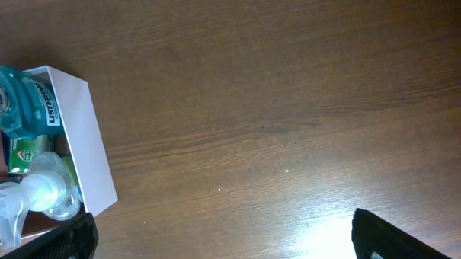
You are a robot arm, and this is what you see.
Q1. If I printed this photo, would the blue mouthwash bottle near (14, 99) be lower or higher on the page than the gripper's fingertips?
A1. higher

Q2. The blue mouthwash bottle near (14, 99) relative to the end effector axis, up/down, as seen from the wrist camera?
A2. 0.3 centimetres up

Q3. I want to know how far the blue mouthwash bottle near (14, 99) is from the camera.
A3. 24.5 centimetres

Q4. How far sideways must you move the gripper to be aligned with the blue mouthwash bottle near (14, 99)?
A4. 20.1 centimetres to the left

